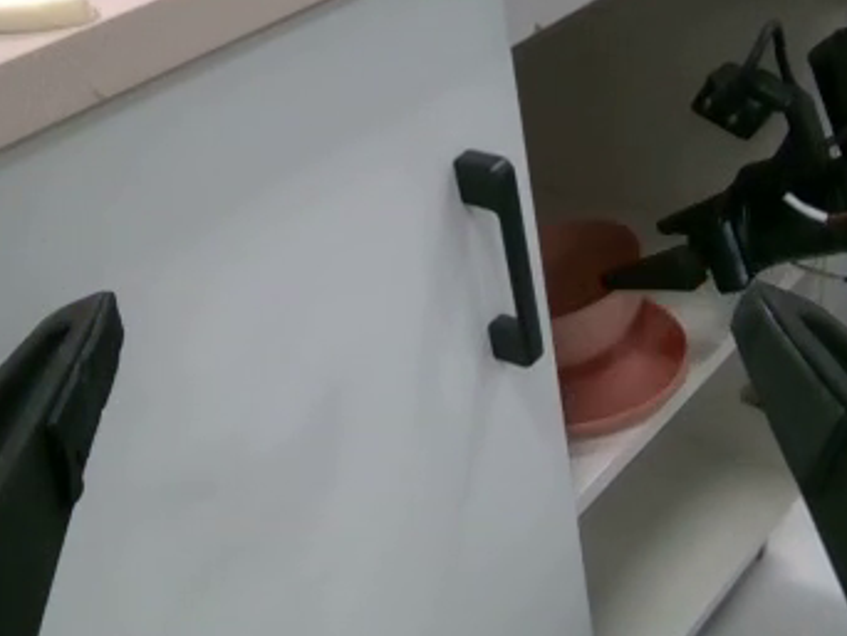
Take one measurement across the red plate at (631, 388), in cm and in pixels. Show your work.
Physical span ~ 5.5 cm
Endpoints: (604, 356), (653, 413)
Apparent span = sqrt((653 - 604)**2 + (413 - 356)**2) = 75 px
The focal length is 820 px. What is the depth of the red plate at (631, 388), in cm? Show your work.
Depth = focal length * physical span / apparent span = 820 * 5.5 / 75 = 60.1 cm
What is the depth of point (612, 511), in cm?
85.1
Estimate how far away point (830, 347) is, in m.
0.111
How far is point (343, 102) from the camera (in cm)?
27.8
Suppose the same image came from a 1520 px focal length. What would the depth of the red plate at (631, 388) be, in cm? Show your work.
Depth = focal length * physical span / apparent span = 1520 * 5.5 / 75 = 111.5 cm
